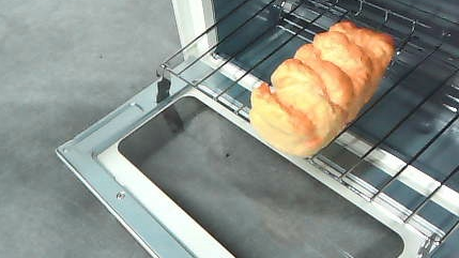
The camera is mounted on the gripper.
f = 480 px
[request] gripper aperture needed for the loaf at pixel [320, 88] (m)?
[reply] Maybe 0.059 m.
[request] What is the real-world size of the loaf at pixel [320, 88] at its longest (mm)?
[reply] My estimate is 103 mm.
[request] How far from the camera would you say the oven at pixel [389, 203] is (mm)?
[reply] That's 342 mm.
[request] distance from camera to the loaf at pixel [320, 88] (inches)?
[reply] 11.9 in from the camera.
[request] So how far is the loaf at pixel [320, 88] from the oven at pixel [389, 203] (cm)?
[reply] Around 10.5 cm, point to point.
